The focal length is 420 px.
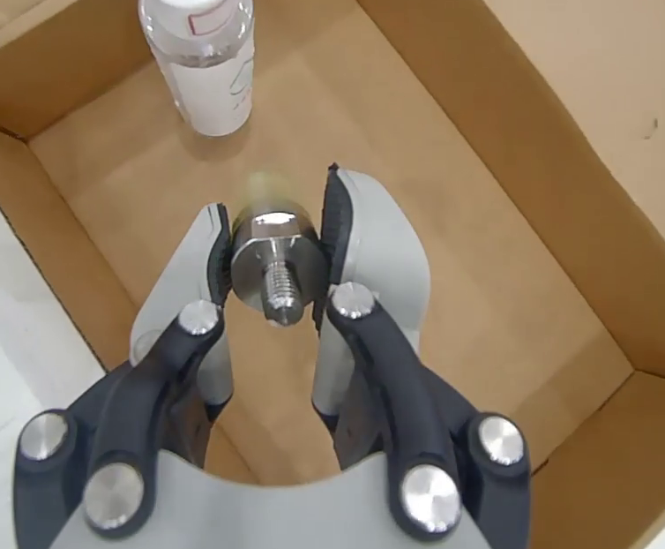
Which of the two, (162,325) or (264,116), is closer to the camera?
(162,325)

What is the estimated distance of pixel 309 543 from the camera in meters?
0.06

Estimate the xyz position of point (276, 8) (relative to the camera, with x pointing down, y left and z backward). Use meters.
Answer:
(-0.152, 0.032, -0.219)

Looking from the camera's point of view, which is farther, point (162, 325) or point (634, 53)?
point (634, 53)

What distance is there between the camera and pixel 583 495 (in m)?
0.22

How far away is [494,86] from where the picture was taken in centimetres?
19.9

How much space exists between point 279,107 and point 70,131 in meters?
0.11

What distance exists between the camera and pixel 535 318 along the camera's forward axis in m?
0.25

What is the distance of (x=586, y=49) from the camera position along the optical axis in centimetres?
19.4

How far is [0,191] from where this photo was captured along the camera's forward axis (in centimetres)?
14.9

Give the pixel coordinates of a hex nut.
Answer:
[269,264]

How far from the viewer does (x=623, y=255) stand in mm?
210

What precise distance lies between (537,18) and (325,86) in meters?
0.11

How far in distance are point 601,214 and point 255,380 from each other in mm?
188

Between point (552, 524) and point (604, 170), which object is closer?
point (604, 170)

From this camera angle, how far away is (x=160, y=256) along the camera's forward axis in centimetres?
21.5

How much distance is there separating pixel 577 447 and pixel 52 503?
258 millimetres

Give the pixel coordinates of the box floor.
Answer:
(447,154)

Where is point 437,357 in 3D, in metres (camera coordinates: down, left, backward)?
(0.044, -0.055, -0.242)
